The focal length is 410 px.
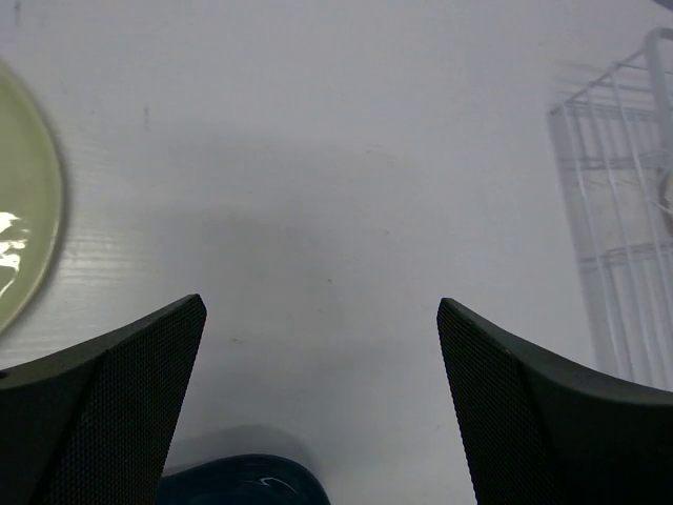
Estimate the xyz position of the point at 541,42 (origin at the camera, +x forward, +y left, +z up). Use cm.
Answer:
(43.9, -22.2, 22.9)

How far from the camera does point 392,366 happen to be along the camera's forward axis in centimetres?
30.8

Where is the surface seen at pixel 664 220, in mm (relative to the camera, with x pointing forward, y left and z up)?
(496, -401, 42)

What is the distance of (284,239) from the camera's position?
284 mm

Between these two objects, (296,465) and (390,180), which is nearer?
(296,465)

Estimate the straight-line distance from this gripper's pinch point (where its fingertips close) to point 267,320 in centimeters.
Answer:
13.1

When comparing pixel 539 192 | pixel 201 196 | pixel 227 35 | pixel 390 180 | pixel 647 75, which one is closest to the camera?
pixel 201 196

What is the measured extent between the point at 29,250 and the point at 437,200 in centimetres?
28.6

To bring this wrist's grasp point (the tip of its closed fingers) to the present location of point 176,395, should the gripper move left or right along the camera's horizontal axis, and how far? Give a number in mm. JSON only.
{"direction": "left", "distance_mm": 43}

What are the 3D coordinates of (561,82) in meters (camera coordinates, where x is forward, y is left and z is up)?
(0.445, -0.247, 0.188)

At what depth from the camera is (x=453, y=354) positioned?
12.9 centimetres

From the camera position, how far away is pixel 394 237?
12.76 inches

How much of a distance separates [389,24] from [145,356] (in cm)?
34.7

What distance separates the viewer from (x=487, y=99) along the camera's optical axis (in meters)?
0.391

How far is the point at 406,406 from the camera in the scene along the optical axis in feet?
1.010

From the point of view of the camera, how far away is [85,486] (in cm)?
8.2

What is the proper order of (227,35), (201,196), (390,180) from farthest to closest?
(390,180)
(227,35)
(201,196)

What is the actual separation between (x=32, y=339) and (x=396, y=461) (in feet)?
0.807

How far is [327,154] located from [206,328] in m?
0.152

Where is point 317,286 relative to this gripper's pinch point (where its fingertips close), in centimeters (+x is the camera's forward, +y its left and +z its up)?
(14.1, 0.7, -0.4)

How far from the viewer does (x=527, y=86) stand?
0.419m

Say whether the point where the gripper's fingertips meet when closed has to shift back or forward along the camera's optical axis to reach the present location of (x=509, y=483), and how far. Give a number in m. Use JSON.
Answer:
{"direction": "back", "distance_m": 0.061}

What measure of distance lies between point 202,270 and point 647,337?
470mm

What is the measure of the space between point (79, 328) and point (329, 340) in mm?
153

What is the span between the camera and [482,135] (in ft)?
1.251

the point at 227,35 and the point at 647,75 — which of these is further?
the point at 647,75

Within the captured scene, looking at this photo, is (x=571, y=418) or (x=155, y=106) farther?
(x=155, y=106)
